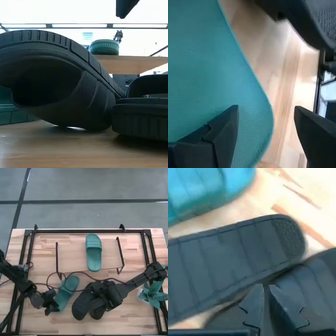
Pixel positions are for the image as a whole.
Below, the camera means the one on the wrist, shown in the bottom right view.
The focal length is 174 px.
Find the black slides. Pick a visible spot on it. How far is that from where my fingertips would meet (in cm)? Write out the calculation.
Where the fingertips would meet: pixel (270, 292), depth ≈ 10.9 cm
Black slides: pixel (212, 268), depth ≈ 21.1 cm
Ahead = object depth − fingertip depth = 21.1 − 10.9 = 10.2 cm
Right of the fingertips ≈ -6.1 cm
Down from the fingertips ≈ -1.2 cm
Distance = √(ahead² + right² + down²) = √(10.2² + (-6.1)² + (-1.2)²) = 11.9 cm
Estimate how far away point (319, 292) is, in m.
0.20
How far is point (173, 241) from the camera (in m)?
0.21
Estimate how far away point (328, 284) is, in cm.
21.1
